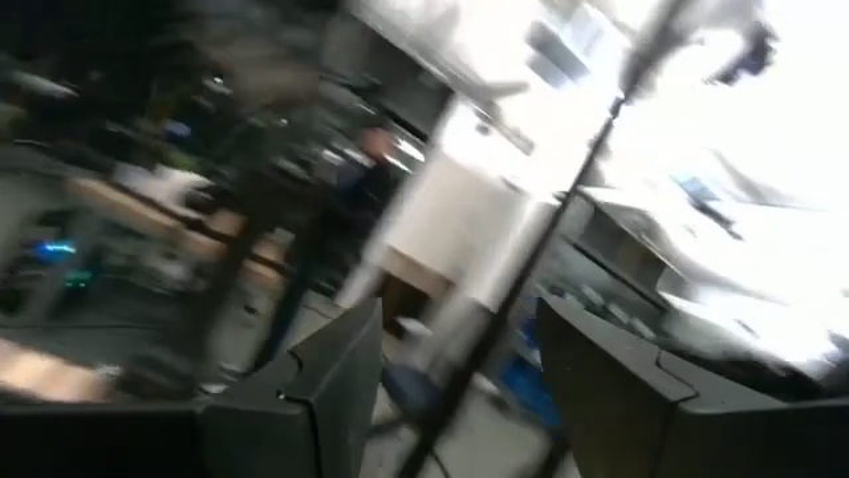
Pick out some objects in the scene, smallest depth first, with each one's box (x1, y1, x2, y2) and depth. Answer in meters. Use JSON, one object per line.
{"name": "wooden table", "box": [0, 339, 110, 402], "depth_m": 0.561}
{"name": "black metal pole", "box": [397, 0, 690, 478], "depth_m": 0.626}
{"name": "wooden table", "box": [68, 178, 285, 289], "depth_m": 1.508}
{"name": "black metal pole", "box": [248, 215, 332, 373], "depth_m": 1.947}

